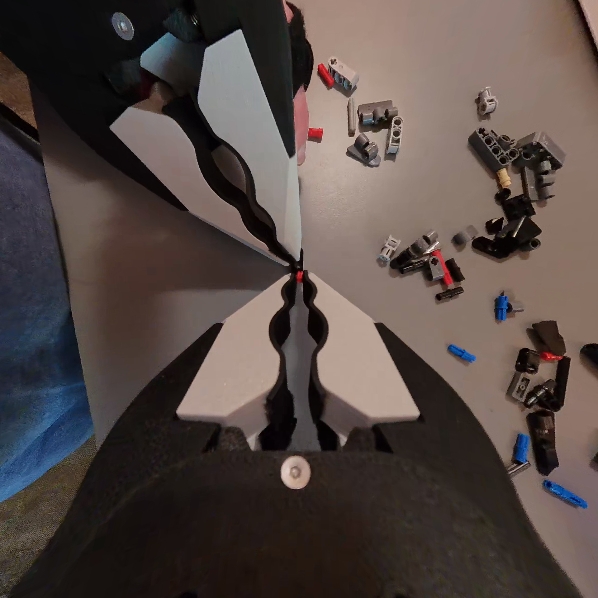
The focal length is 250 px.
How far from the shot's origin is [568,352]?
6.44 inches

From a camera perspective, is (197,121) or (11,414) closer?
(197,121)

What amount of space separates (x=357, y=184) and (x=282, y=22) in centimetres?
10.4

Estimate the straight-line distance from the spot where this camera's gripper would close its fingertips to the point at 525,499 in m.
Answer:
0.199

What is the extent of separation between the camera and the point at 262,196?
0.389 ft

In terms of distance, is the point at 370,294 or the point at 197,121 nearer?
the point at 197,121

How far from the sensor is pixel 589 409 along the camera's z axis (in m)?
0.161

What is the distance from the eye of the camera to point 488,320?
165 mm

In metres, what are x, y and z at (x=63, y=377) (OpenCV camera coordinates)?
(-0.158, 0.052, 0.168)

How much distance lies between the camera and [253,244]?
139 mm

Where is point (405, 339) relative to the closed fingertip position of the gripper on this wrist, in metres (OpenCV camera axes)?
(0.069, 0.041, 0.012)

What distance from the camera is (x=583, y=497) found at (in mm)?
156

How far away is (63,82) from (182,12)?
5.0 cm

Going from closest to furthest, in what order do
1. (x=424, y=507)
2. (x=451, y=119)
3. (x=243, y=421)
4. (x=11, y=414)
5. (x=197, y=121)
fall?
(x=424, y=507) → (x=243, y=421) → (x=197, y=121) → (x=11, y=414) → (x=451, y=119)

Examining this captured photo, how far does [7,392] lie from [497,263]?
30.4 centimetres

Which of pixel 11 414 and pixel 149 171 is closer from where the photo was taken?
pixel 149 171

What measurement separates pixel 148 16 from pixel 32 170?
0.158 metres

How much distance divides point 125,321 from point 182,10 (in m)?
0.155

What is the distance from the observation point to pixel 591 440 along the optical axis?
0.523 feet

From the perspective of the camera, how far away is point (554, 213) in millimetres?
170

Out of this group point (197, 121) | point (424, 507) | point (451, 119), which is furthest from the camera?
point (451, 119)

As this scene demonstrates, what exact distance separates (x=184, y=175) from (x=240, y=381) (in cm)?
9.4

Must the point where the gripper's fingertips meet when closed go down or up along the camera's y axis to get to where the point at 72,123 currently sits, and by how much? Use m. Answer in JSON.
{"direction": "up", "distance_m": 0.053}

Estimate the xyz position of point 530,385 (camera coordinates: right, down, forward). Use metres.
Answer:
(0.148, 0.056, 0.161)

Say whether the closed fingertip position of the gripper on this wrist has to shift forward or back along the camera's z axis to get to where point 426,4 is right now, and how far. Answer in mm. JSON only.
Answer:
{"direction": "forward", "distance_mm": 28}

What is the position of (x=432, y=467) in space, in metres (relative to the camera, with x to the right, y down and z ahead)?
(0.029, 0.036, 0.054)

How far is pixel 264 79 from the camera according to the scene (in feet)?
0.287
